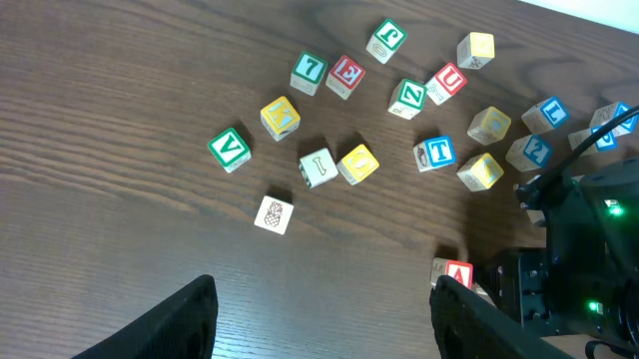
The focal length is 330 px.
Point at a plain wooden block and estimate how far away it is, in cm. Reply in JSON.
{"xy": [491, 123], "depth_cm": 36.3}
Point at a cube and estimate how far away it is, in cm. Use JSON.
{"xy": [230, 150], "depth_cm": 31.4}
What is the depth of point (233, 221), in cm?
33.3
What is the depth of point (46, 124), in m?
0.319
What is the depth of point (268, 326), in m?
0.324
